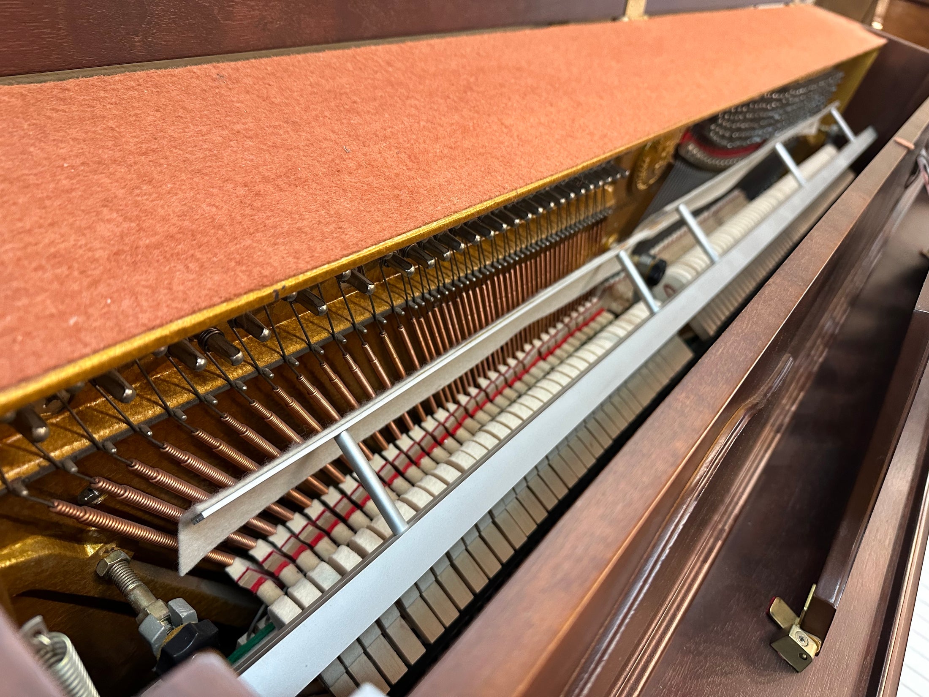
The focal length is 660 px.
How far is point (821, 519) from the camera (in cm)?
47.8
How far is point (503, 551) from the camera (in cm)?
42.5
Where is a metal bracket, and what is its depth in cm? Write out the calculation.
Pixel: (370, 482)
Opposite edges: (339, 433), (401, 532)
Apparent size = √((401 − 339)² + (532 − 433)²) = 117 px
True size ≈ 6.1 cm
Depth = focal length × true size / apparent size = 660 × 6.1 / 117 = 34.4 cm
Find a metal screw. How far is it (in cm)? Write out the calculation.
Pixel: (126, 580)
Opposite edges: (106, 556), (148, 606)
Apparent size = √((148 − 106)² + (606 − 556)²) = 65 px
True size ≈ 3.2 cm
Depth = focal length × true size / apparent size = 660 × 3.2 / 65 = 32.5 cm
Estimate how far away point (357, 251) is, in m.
0.308
